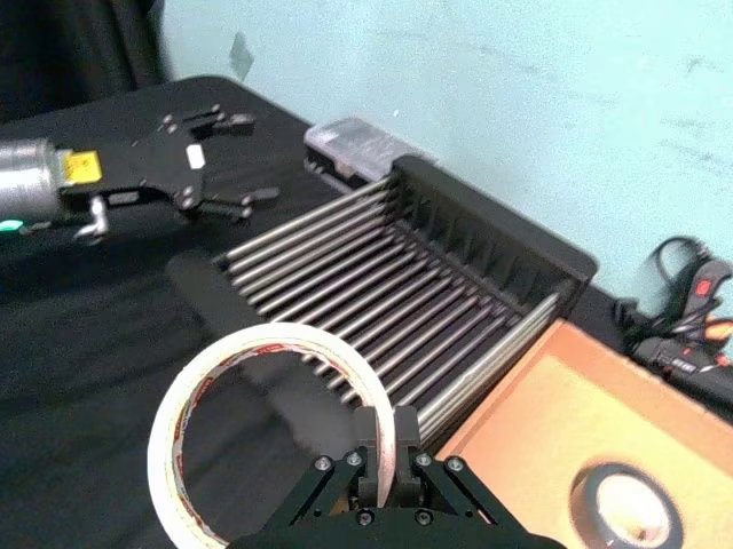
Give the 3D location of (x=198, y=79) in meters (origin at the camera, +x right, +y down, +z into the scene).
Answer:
(-0.300, -0.355, 0.787)

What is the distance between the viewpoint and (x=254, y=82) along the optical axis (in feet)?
2.498

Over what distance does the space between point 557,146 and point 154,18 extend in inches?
35.50

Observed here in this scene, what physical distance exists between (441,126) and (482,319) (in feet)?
0.789

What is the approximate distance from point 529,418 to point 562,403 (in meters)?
0.035

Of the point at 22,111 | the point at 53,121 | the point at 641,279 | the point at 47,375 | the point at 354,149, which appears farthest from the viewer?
the point at 22,111

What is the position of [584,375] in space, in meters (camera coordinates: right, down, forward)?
(0.184, 0.081, 0.384)

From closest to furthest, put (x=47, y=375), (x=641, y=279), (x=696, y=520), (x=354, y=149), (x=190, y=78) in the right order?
(x=696, y=520)
(x=47, y=375)
(x=641, y=279)
(x=354, y=149)
(x=190, y=78)

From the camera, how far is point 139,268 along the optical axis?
1.469ft

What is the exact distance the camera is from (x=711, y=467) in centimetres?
33.6

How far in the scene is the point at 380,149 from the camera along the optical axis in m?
0.549

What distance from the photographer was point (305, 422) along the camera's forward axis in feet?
0.810

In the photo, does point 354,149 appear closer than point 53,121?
Yes

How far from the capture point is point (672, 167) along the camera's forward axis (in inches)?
14.39

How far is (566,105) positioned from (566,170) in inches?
2.39

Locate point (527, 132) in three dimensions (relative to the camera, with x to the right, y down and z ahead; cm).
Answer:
(15.7, -14.8, 44.5)

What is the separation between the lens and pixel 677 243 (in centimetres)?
38.9

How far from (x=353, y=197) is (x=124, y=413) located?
261 millimetres

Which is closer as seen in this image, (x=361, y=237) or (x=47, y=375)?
(x=47, y=375)

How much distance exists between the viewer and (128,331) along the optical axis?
39.2 cm

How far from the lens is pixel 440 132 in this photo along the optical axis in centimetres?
52.4

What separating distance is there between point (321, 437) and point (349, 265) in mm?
234

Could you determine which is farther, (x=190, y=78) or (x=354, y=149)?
(x=190, y=78)
